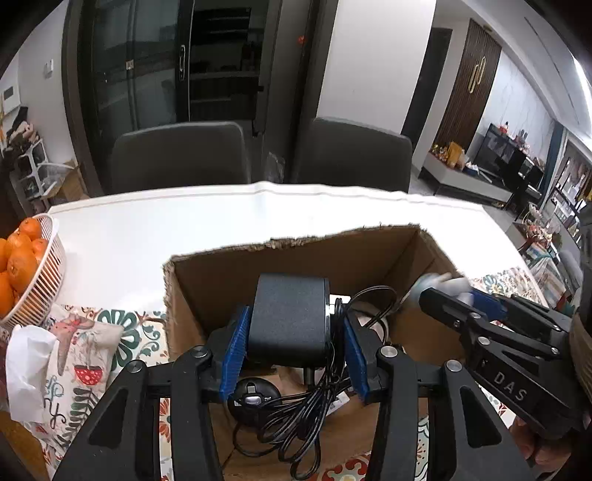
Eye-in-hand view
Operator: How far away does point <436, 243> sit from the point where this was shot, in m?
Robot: 0.193
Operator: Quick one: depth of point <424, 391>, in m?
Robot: 0.061
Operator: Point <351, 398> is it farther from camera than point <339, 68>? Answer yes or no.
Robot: no
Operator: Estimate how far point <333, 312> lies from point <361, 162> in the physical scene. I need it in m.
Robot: 0.645
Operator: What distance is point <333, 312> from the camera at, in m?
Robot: 0.113
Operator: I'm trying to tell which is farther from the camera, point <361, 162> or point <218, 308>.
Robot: point <361, 162>
